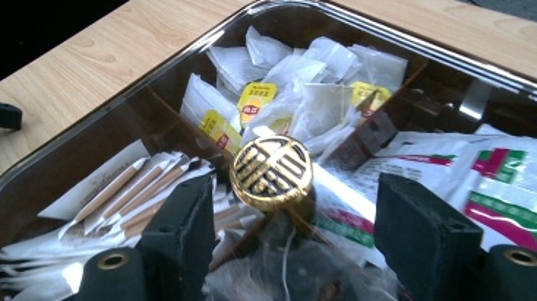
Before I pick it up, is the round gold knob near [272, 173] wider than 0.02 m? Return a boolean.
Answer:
True
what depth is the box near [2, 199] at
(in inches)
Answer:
Around 6.8 in
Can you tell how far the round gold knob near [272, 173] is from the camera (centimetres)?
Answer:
Around 12.7 cm
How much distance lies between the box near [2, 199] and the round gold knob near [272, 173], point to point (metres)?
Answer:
Around 0.154 m
